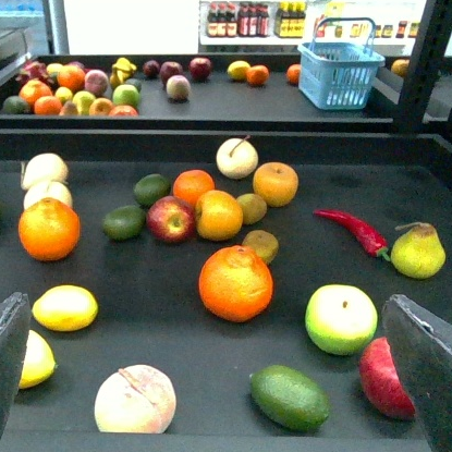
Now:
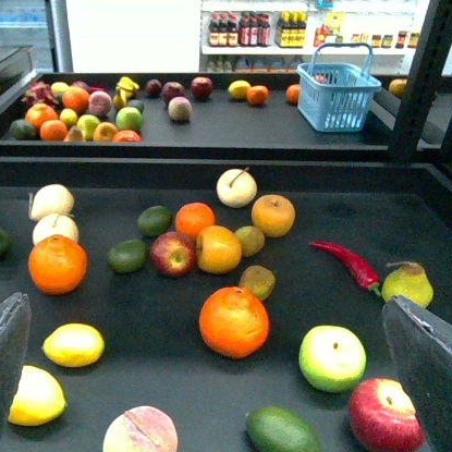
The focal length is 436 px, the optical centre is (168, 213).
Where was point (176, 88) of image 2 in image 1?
[175, 68]
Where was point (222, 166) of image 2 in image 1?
[222, 136]
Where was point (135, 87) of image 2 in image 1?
[132, 68]
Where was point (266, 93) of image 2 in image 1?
[266, 72]
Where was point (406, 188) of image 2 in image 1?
[412, 159]
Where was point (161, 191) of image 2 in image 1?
[159, 163]
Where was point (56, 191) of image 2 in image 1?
[49, 159]
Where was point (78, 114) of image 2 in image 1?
[74, 92]
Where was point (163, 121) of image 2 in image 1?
[161, 99]
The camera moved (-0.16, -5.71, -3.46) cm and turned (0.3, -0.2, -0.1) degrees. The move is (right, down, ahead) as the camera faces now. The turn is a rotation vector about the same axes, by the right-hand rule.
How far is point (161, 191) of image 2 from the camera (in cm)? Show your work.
Same point in image 1: (159, 163)
Lens distortion: small
Corrected for the turn = (159, 163) rotated by (-0.3, 0.2, 0.1) degrees = (161, 165)
Shift in y = 165 - 191 = -26 px
Pixels from centre = 165 - 213 = -48 px
Depth = (focal length * move down - pixels from centre * move ahead) / shift = (436 * (-5.71) - (-48) * (-3.46)) / (-26) = (-2489.56 - 166.08) / (-26) = -2655.64 / (-26) = 102.1 cm
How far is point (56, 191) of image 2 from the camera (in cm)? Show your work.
Same point in image 1: (49, 159)
Lens distortion: small
Corrected for the turn = (49, 159) rotated by (-0.3, 0.2, 0.1) degrees = (51, 161)
Shift in y = 161 - 191 = -30 px
Pixels from centre = 161 - 213 = -52 px
Depth = (focal length * move down - pixels from centre * move ahead) / shift = (436 * (-5.71) - (-52) * (-3.46)) / (-30) = (-2489.56 - 179.92) / (-30) = -2669.48 / (-30) = 89.0 cm
